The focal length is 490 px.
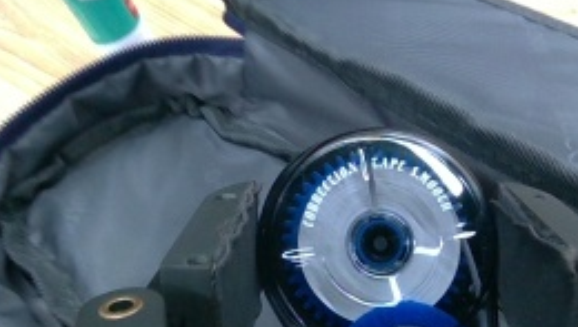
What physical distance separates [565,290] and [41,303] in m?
0.147

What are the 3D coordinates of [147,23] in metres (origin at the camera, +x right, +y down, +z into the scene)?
(-0.077, -0.077, 0.283)

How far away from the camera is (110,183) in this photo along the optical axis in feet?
0.627

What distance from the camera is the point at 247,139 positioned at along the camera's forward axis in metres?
0.194

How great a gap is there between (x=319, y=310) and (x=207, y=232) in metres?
0.027

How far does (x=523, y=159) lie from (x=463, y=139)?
0.67 inches

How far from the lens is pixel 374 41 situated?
0.158 metres

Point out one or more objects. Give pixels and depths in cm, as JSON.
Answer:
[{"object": "correction tape", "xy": [379, 296], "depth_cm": 8.8}, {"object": "open pencil case", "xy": [92, 221], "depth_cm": 17.9}]

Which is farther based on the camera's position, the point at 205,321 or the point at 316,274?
the point at 316,274

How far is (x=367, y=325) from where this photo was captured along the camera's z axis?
8.3 centimetres

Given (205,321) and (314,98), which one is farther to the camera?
(314,98)

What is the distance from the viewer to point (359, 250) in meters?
0.091

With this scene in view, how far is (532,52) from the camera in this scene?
0.155m

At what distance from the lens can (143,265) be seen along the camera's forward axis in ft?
0.548

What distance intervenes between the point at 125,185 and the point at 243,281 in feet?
0.396

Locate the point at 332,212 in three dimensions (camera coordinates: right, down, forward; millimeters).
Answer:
(8, 9, 92)

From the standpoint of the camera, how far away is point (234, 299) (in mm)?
78

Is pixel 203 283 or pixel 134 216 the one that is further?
pixel 134 216
